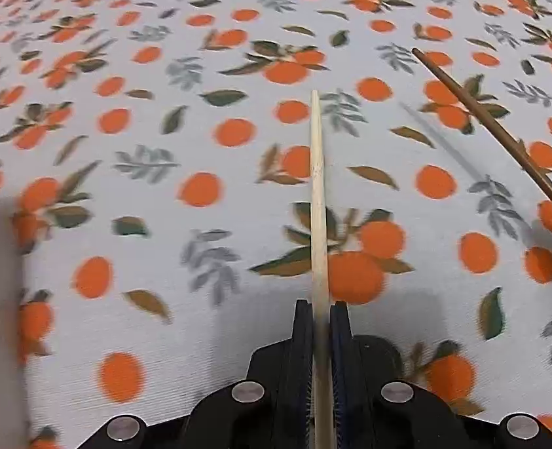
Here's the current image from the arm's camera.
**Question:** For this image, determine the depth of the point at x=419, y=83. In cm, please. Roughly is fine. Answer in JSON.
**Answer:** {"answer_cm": 23}

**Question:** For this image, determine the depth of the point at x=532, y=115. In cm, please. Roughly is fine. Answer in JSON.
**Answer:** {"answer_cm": 21}

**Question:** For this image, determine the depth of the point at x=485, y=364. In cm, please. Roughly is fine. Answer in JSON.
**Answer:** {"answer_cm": 14}

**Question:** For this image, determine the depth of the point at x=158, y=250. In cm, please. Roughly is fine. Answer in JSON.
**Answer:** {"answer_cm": 18}

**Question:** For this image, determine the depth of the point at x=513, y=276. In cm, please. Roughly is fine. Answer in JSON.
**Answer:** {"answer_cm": 16}

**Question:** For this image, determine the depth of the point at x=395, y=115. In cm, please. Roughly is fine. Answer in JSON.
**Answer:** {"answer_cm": 21}

